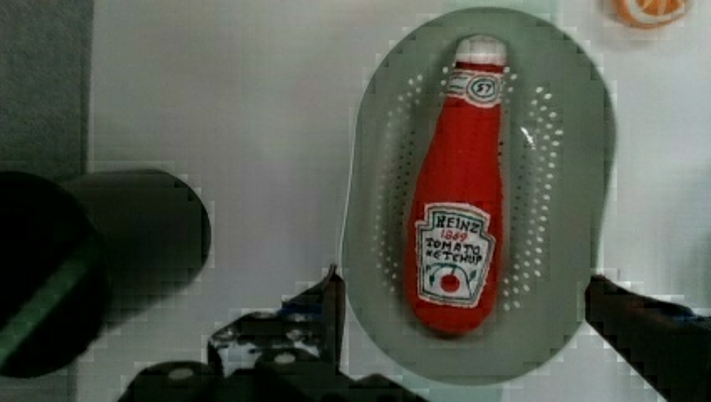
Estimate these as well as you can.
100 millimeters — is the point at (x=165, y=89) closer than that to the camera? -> nope
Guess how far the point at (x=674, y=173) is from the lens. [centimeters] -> 31.4
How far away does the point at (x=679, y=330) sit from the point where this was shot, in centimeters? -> 12.3
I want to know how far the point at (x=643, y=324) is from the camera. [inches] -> 5.4
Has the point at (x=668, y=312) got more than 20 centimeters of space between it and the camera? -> nope
